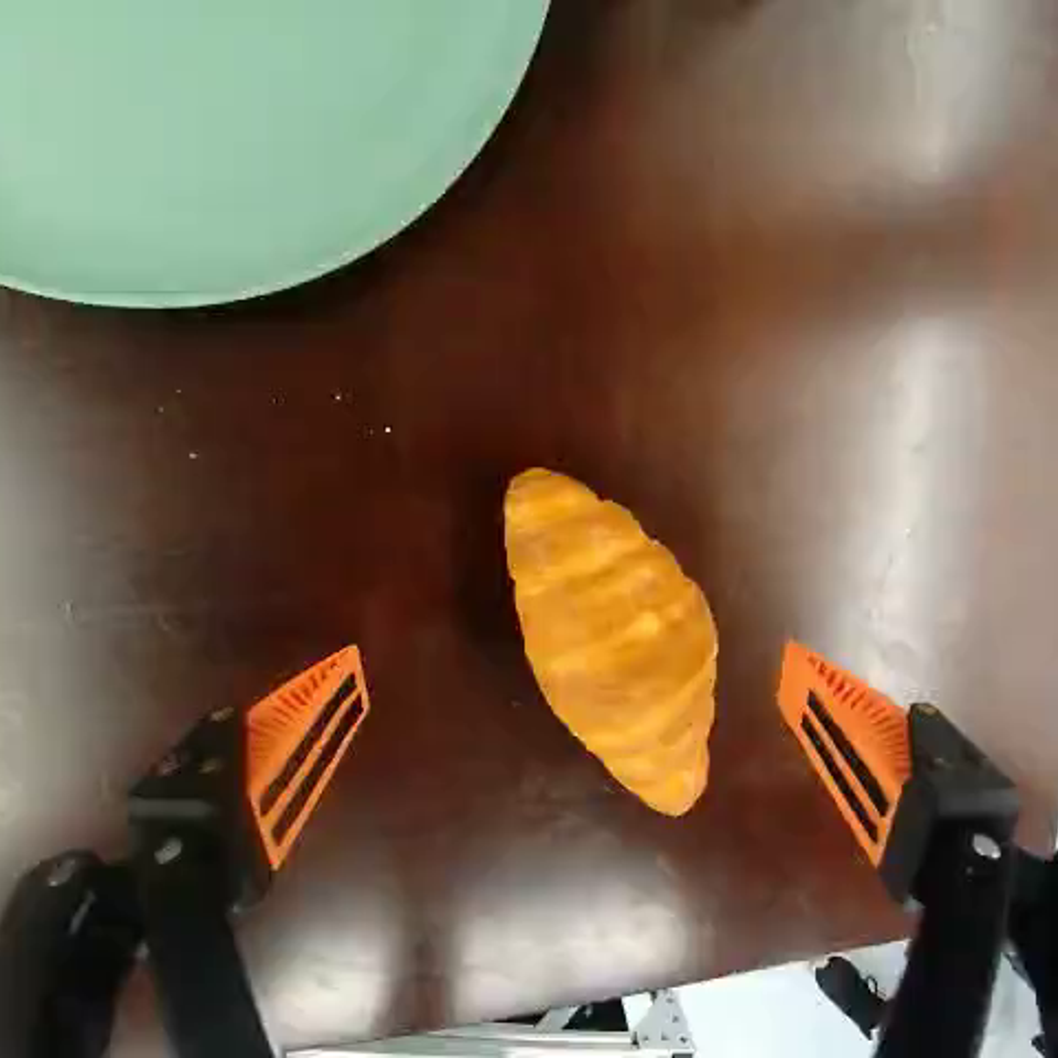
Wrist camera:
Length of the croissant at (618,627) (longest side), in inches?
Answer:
4.2
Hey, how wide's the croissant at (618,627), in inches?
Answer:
2.5
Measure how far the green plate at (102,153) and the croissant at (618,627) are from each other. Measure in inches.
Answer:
8.8
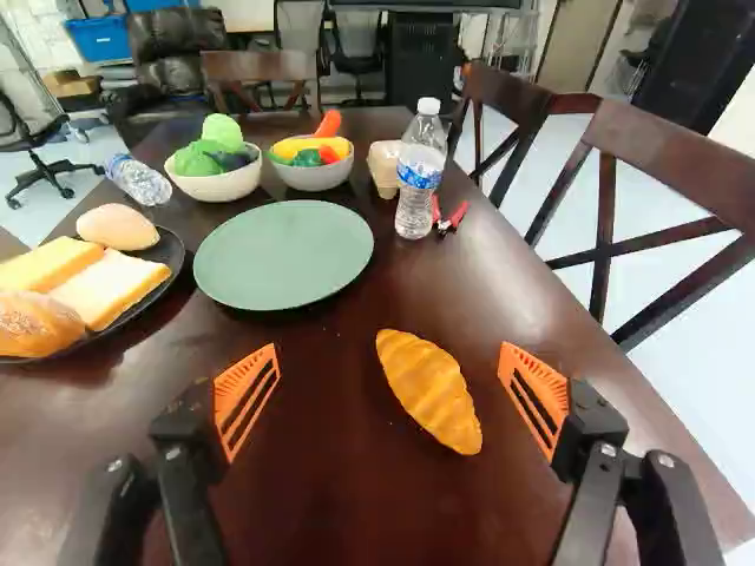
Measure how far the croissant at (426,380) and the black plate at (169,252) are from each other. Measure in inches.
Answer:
17.0
